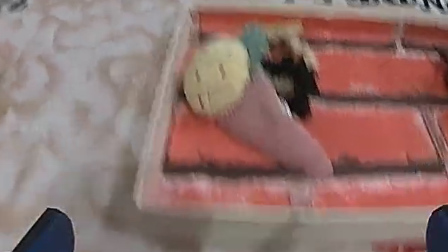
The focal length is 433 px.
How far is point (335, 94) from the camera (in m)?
0.35
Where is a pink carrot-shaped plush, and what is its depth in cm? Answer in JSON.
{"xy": [283, 128], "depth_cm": 28.7}
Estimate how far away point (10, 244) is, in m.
0.23
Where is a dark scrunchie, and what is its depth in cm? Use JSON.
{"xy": [294, 75], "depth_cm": 32.3}
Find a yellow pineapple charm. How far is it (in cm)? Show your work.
Pixel: (217, 75)
Opposite edges: (197, 114), (236, 38)
Apparent size = sqrt((236 - 197)^2 + (114 - 38)^2) = 85 px
Physical size ≈ 6.1 cm
Distance from the camera = focal length * physical size / apparent size = 433 * 6.1 / 85 = 31.1 cm
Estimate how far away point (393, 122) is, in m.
0.32
